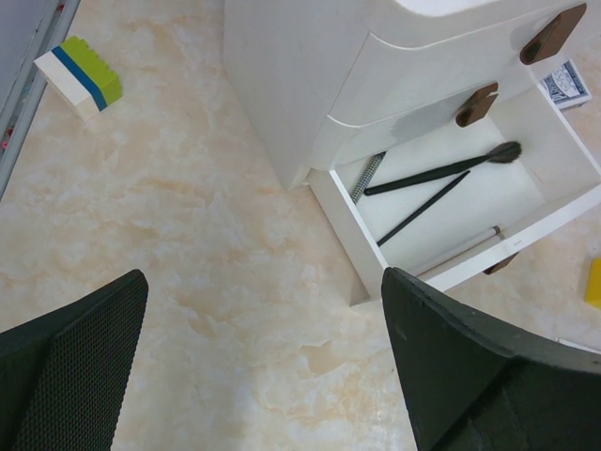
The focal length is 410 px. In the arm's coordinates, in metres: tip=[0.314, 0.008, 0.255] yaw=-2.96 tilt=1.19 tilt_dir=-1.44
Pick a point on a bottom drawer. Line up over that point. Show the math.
Bottom drawer: pixel (518, 199)
Where the gripper would land: (233, 328)
Gap right in the picture ~ 0.299 m
Gap up in the picture ~ 0.134 m
Picture right, in the arm's axes = (cos(yaw), sin(yaw)) = (cos(-2.96), sin(-2.96)) = (-0.984, -0.181)
Picture up, in the arm's axes = (-sin(yaw), cos(yaw)) = (0.181, -0.984)
Move = gap right * picture right + gap up * picture up = 0.299 * (-0.984, -0.181) + 0.134 * (0.181, -0.984) = (-0.270, -0.186) m
New position = tip + move = (0.314, 0.008) + (-0.270, -0.186) = (0.044, -0.178) m
Length of the move = sqrt((-0.270)**2 + (-0.186)**2) = 0.328 m
Lined up to begin with (within 0.02 m)? 0.328 >= 0.02, so no
